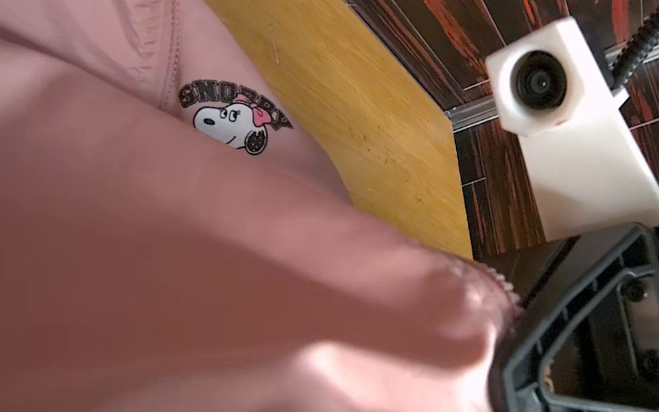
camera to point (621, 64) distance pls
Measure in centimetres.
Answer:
15.8 centimetres
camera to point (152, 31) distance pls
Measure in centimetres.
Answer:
28.5 centimetres
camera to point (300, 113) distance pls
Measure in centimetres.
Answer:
47.4 centimetres
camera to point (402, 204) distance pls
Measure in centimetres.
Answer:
60.5 centimetres
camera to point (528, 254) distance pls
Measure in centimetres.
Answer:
15.0 centimetres
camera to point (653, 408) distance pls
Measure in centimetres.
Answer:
11.3 centimetres
